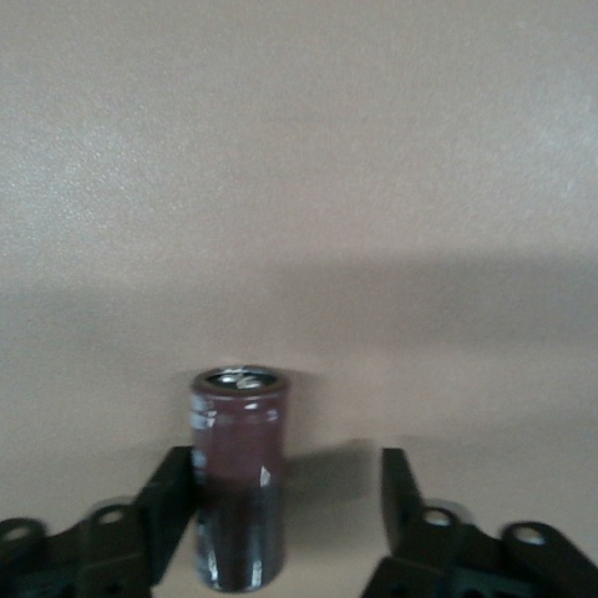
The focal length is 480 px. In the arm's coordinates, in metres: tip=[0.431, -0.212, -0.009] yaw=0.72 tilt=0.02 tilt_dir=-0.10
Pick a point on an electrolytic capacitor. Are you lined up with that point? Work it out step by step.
Electrolytic capacitor: pixel (238, 493)
Where the gripper would land: (286, 486)
Offset right in the picture ≈ -0.011 m
Offset up in the picture ≈ 0.013 m
Picture right, in the arm's axes = (cos(yaw), sin(yaw)) = (cos(0.72), sin(0.72)) = (0.752, 0.659)
Picture up, in the arm's axes = (-sin(yaw), cos(yaw)) = (-0.659, 0.752)
Move = offset right · picture right + offset up · picture up = -0.011 · (0.752, 0.659) + 0.013 · (-0.659, 0.752) = (-0.017, 0.003) m
Goal = tip + move = (0.431, -0.212) + (-0.017, 0.003) = (0.414, -0.209) m
Length of the move = √((-0.017)² + 0.003²) = 0.017 m
Lined up (within 0.02 m)? 0.017 < 0.02, so yes
